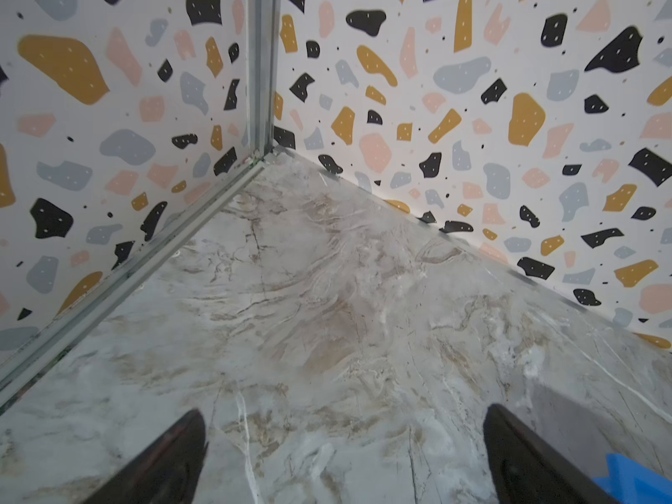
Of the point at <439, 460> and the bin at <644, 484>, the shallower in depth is the bin at <644, 484>.
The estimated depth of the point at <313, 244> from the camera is 401 mm.
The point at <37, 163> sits 251 mm from the camera.
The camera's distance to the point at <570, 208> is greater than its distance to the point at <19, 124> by 172 mm.
